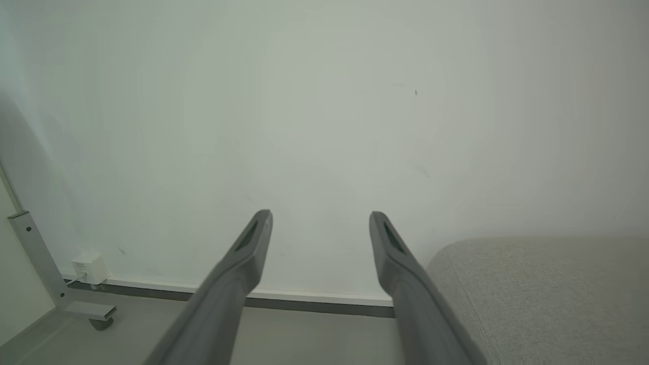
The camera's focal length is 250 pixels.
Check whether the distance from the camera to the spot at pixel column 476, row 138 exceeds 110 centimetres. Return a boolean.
False
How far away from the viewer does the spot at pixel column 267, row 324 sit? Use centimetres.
73 centimetres.
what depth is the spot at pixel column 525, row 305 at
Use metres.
0.29 metres.
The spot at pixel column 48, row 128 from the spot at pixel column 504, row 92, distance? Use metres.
1.16 metres.
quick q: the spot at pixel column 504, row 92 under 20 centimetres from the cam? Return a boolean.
False
